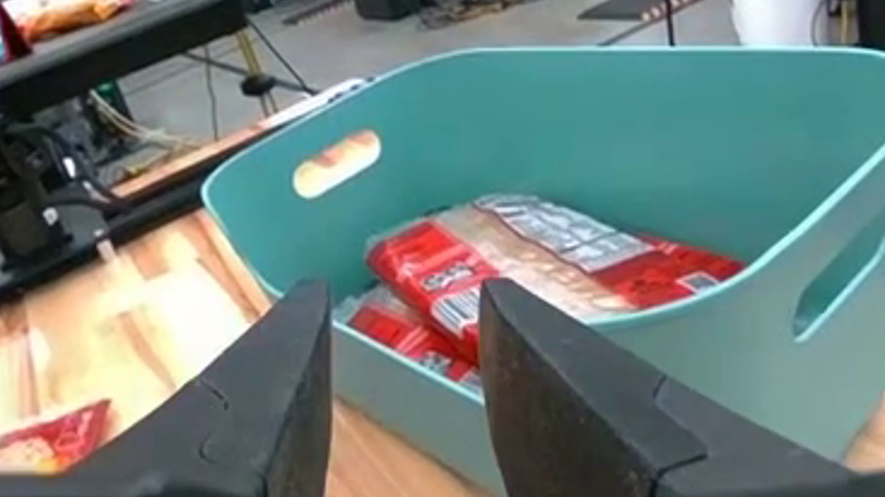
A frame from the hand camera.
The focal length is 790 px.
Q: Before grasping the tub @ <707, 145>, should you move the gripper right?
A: Yes
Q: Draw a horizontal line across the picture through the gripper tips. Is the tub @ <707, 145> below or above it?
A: Above
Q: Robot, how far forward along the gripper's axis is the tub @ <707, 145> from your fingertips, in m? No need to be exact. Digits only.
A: 0.23
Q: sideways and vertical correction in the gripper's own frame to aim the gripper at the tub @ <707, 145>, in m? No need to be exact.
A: right: 0.15 and down: 0.06
